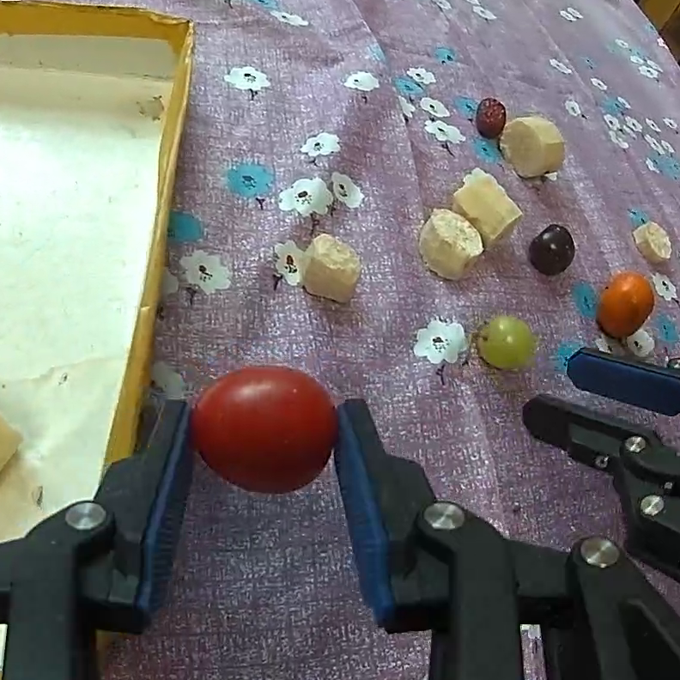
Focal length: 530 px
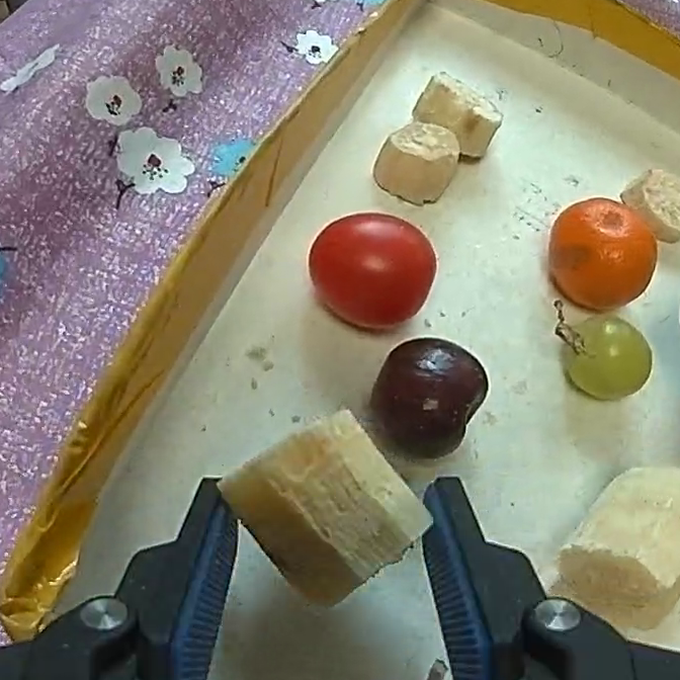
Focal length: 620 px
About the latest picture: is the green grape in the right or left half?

right

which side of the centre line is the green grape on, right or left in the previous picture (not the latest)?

right

